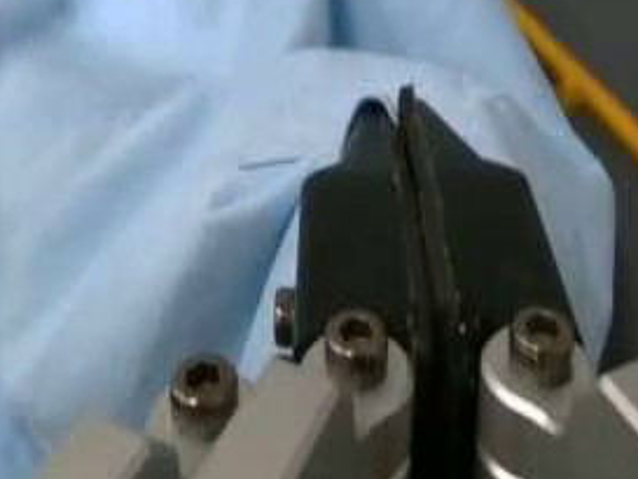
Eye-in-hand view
the spot at pixel (354,204) z distance from camera	11.6 cm
the spot at pixel (585,40) depth from viewpoint	46.7 cm
camera depth of the spot at pixel (576,438)	8.5 cm
